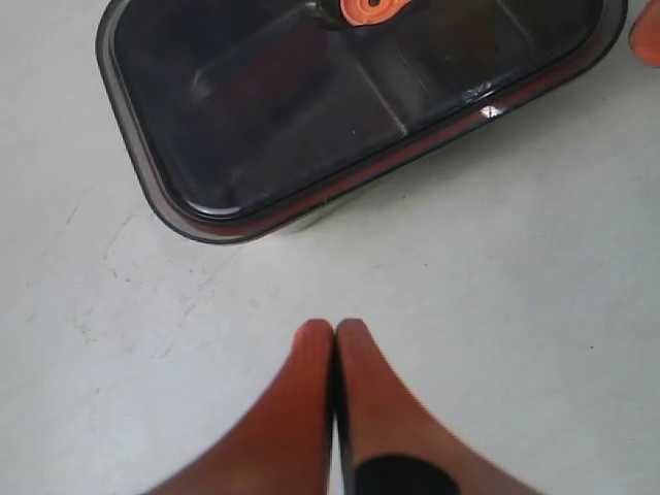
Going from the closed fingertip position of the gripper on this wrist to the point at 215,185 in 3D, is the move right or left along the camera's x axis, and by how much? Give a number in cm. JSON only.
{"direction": "left", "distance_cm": 5.2}

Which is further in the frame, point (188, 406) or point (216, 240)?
point (188, 406)

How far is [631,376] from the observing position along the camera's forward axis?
25.0cm

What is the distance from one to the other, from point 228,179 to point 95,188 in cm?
13.7

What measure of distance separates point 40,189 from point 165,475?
18.9cm

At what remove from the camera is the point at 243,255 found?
11.56 inches

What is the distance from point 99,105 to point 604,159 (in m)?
0.302

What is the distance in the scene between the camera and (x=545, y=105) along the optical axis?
28.4 cm

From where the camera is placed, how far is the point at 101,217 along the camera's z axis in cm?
31.2

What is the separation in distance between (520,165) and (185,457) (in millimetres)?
241

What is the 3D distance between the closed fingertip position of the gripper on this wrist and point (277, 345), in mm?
167

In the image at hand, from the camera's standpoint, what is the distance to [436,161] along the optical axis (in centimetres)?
28.7

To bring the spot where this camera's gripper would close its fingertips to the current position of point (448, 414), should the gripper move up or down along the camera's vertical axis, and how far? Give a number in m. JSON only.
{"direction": "down", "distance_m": 0.065}

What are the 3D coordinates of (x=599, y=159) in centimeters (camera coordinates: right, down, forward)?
(14.4, -3.5, 27.3)

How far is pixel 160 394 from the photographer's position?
28.5 cm

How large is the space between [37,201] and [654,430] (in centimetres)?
36.5

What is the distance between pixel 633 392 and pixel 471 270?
0.094 meters

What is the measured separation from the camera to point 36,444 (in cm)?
29.1

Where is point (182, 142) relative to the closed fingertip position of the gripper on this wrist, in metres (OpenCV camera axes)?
(-0.068, -0.069, 0.112)

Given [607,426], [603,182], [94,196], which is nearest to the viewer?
[607,426]

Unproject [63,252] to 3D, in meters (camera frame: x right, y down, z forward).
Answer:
(-0.162, 0.017, 0.312)

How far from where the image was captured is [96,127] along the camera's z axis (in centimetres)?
32.6

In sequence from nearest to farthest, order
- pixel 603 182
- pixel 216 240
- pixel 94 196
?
pixel 216 240, pixel 603 182, pixel 94 196

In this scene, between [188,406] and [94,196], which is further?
[94,196]

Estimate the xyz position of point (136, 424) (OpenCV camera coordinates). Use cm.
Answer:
(-10.6, 11.1, 28.4)

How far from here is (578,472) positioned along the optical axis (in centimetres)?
24.6

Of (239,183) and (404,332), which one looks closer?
(239,183)
